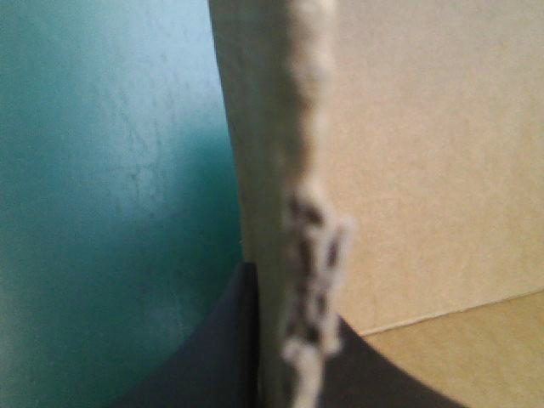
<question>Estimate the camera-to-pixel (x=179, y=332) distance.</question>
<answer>26.0 centimetres</answer>
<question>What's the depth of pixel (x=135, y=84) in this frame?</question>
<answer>27.4 centimetres</answer>
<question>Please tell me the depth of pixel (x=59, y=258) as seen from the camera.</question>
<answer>24.8 centimetres</answer>
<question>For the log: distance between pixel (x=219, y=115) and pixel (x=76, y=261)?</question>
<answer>12.8 centimetres</answer>
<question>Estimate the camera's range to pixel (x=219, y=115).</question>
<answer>28.6 centimetres</answer>
